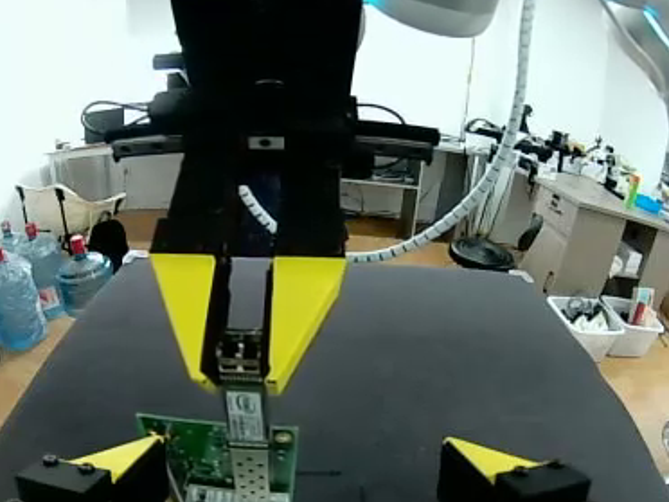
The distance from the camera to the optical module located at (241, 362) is 10.3 centimetres.
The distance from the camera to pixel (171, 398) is 31.6 centimetres.
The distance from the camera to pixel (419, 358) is 40.5 centimetres.
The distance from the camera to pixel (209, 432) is 13.0 centimetres.
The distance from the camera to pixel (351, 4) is 11.2 centimetres.
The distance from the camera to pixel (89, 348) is 36.1 centimetres.
